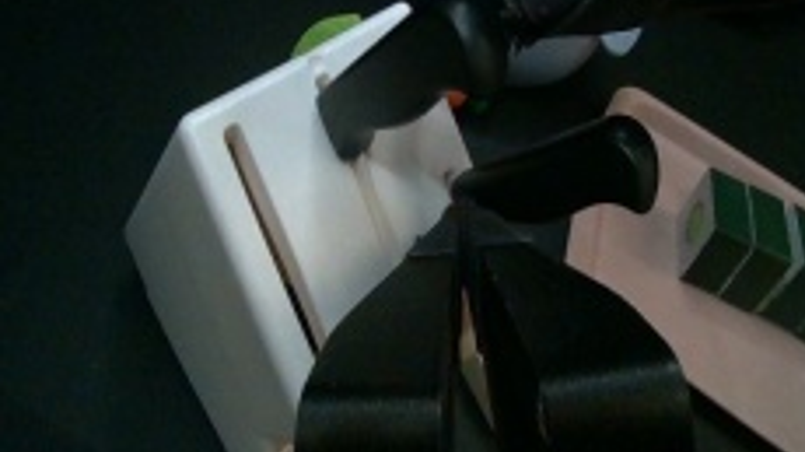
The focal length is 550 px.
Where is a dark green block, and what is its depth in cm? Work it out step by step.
Pixel: (715, 233)
Edges: (685, 217), (747, 249)
Size in the image = √((747 - 685)² + (249 - 217)²) = 70 px
Actual size ≈ 3.8 cm
Distance = focal length × actual size / size in the image = 550 × 3.8 / 70 = 29.9 cm
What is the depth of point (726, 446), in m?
0.268
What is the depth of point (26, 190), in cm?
25.1
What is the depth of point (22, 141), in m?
0.263
